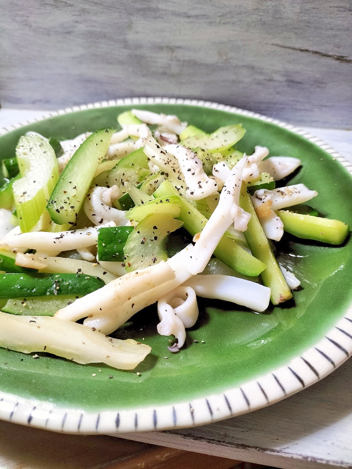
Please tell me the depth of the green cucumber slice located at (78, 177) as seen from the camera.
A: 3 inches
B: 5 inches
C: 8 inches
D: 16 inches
C
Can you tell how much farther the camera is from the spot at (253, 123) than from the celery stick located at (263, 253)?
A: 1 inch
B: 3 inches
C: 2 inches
B
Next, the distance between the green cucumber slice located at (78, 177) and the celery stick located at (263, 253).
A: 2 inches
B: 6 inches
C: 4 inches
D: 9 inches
C
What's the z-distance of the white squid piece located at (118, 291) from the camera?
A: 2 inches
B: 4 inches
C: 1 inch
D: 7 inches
D
